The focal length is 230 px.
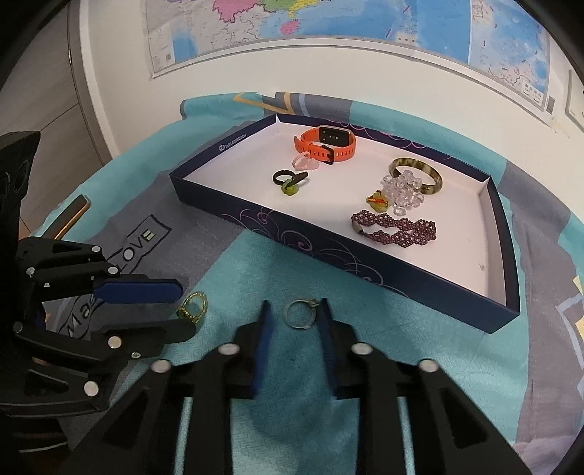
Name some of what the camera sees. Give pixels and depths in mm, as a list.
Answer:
- teal-and-grey tablecloth (136,244): 168 mm

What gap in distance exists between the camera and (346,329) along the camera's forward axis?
3.79 inches

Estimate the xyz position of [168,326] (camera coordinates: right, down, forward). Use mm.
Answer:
(-66, 39, 100)

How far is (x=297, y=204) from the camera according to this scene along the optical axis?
186 mm

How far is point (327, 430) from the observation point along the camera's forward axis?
0.084 metres

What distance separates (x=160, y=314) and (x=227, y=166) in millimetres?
173

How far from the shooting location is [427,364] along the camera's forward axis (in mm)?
63

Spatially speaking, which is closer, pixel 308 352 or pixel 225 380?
pixel 225 380

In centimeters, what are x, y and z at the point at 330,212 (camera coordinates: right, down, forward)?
(3.1, -3.2, 17.8)

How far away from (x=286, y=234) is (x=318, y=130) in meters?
0.179

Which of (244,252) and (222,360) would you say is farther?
(244,252)

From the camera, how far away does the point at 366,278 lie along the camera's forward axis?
13.4 centimetres

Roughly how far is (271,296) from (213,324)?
40 millimetres

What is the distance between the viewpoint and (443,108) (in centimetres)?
21.5

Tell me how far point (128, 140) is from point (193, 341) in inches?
46.21

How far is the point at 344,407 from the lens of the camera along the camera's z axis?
9.1cm

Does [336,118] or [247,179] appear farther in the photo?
[336,118]

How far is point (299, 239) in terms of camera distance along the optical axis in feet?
0.469
